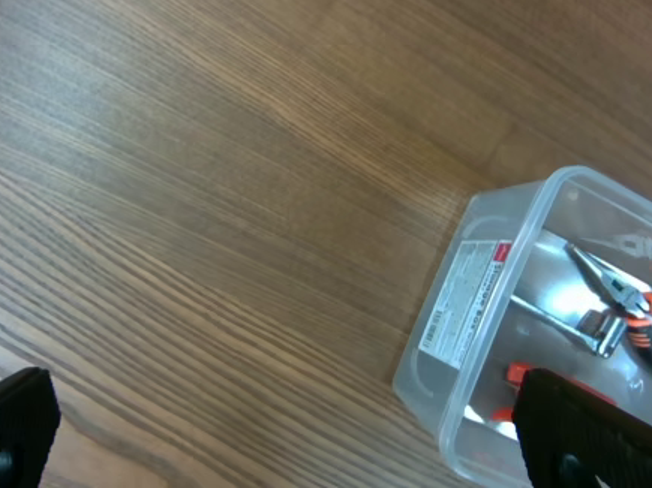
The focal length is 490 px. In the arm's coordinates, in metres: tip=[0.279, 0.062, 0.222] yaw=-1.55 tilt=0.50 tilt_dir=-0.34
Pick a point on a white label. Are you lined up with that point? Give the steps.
White label: at (471, 280)
Spot straight below the gripper: (221, 273)
Error right in the picture ≈ 0.150 m
Error up in the picture ≈ -0.001 m
Picture right, in the arm's axes = (cos(yaw), sin(yaw)) = (cos(-1.55), sin(-1.55)) = (0.021, -1.000)
Picture up, in the arm's axes = (-sin(yaw), cos(yaw)) = (1.000, 0.021)
Move = error right × picture right + error up × picture up = 0.150 × (0.021, -1.000) + (-0.001) × (1.000, 0.021) = (0.002, -0.150) m
Goal = tip + move = (0.279, 0.062) + (0.002, -0.150) = (0.281, -0.088) m
Length of the move = √(0.002² + (-0.150)²) = 0.150 m
Lined up (within 0.02 m)? 0.150 ≥ 0.02, so no
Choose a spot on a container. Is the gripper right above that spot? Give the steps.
Container: at (477, 333)
Spot straight below the gripper: (221, 273)
Error right in the picture ≈ 0.133 m
Error up in the picture ≈ -0.025 m
Picture right, in the arm's axes = (cos(yaw), sin(yaw)) = (cos(-1.55), sin(-1.55)) = (0.021, -1.000)
Picture up, in the arm's axes = (-sin(yaw), cos(yaw)) = (1.000, 0.021)
Move = error right × picture right + error up × picture up = 0.133 × (0.021, -1.000) + (-0.025) × (1.000, 0.021) = (-0.022, -0.134) m
Goal = tip + move = (0.279, 0.062) + (-0.022, -0.134) = (0.257, -0.072) m
Length of the move = √((-0.022)² + (-0.134)²) = 0.136 m
Lined up (within 0.02 m)? 0.136 ≥ 0.02, so no
